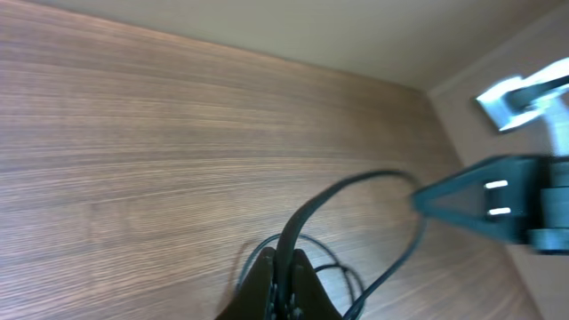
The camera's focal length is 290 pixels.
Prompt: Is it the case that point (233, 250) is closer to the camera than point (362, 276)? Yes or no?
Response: yes

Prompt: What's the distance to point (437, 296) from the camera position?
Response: 55.3 cm

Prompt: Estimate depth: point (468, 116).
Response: 86.3 cm

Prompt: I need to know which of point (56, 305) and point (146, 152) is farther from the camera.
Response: point (146, 152)

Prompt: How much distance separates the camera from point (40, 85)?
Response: 33.5 cm

